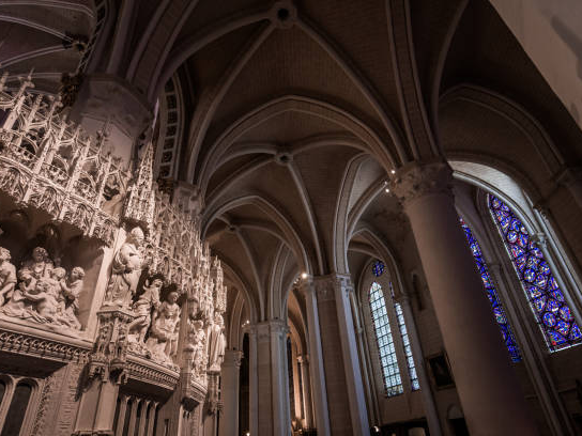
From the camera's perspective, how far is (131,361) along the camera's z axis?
4.29 meters

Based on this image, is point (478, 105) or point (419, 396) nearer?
point (478, 105)

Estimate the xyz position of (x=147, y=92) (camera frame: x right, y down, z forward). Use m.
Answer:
(-2.40, -2.10, 6.39)

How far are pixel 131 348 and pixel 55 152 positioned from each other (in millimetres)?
2337

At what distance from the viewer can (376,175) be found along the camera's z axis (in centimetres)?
1392

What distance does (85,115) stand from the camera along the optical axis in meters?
5.34

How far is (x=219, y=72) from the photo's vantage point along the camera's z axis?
9701mm

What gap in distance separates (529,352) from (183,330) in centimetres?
1164

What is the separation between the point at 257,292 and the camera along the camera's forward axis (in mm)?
17112

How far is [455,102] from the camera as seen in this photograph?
442 inches

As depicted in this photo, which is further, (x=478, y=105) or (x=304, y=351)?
(x=304, y=351)

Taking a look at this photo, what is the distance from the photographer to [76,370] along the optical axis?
378cm

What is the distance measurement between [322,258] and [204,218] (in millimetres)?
4390

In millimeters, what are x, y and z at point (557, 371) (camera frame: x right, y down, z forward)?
(8270, 4755, 11719)

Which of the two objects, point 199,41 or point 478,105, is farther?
point 478,105

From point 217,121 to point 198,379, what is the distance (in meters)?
6.75

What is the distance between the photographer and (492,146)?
11.3m

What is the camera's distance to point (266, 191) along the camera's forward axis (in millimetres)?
14097

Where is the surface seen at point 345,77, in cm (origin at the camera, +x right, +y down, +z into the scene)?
(142, -371, 1003)

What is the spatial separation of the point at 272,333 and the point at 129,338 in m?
11.9

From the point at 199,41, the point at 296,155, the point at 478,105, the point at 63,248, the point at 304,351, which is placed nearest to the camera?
the point at 63,248

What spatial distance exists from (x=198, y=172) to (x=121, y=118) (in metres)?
3.49

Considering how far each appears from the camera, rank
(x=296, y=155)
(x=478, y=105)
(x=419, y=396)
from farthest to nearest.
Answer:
(x=419, y=396) → (x=296, y=155) → (x=478, y=105)
